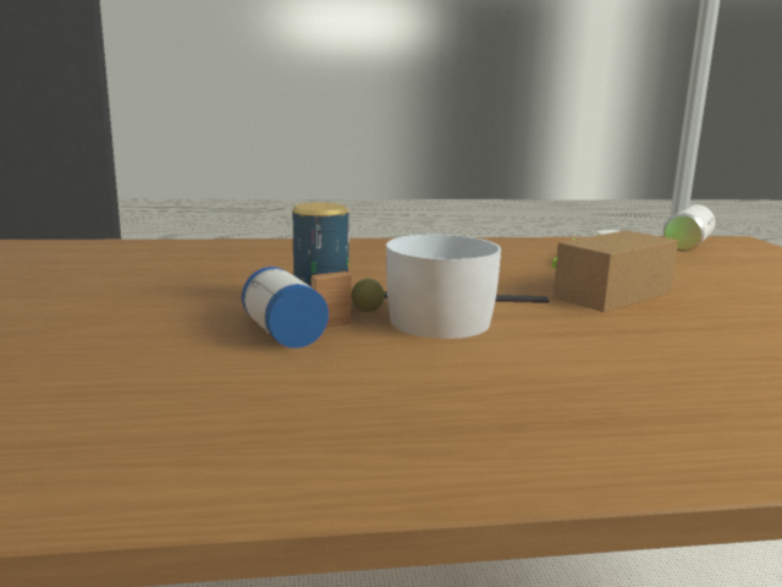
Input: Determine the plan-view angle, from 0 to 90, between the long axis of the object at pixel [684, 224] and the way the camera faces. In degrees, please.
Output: 32 degrees
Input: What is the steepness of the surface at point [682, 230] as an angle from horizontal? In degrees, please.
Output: 90 degrees
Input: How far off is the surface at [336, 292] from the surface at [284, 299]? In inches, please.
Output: 3.6 inches
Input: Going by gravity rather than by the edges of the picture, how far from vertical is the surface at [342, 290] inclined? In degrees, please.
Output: 0 degrees
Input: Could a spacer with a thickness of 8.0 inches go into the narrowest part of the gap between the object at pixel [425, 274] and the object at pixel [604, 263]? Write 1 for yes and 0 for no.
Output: 0
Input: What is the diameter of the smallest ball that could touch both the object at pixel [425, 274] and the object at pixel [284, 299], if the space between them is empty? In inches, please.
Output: 3.2 inches
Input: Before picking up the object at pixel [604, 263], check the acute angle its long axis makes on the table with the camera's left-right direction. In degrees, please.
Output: 38 degrees
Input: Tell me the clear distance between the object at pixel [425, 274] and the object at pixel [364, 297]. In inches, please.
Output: 0.4 inches
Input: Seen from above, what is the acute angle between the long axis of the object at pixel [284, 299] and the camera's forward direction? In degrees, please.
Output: 29 degrees
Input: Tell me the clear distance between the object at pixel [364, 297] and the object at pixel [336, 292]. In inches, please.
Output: 0.9 inches
